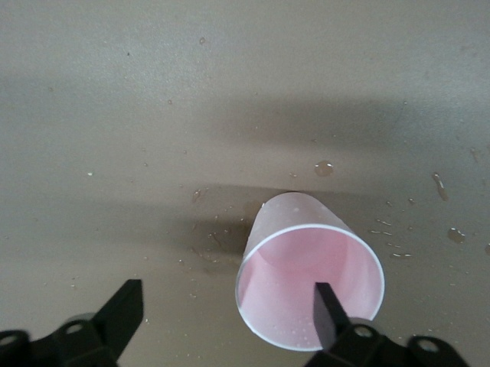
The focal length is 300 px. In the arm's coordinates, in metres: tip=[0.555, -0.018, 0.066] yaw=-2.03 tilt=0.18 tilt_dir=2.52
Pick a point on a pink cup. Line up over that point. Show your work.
Pink cup: pixel (269, 282)
Where the gripper would land: (237, 239)
Offset right in the image ≈ 0.025 m
Offset up in the image ≈ -0.016 m
Image right, in the arm's axes = (cos(yaw), sin(yaw)) = (cos(-2.03), sin(-2.03)) = (-0.443, -0.896)
Image up, in the arm's axes = (-sin(yaw), cos(yaw)) = (0.896, -0.443)
Move = offset right · image right + offset up · image up = 0.025 · (-0.443, -0.896) + (-0.016) · (0.896, -0.443) = (-0.025, -0.015) m
New position = tip + move = (0.555, -0.018) + (-0.025, -0.015) = (0.530, -0.033) m
Length of the move = √((-0.025)² + (-0.015)²) = 0.029 m
Lined up before moving (within 0.02 m)? 0.029 ≥ 0.02, so no
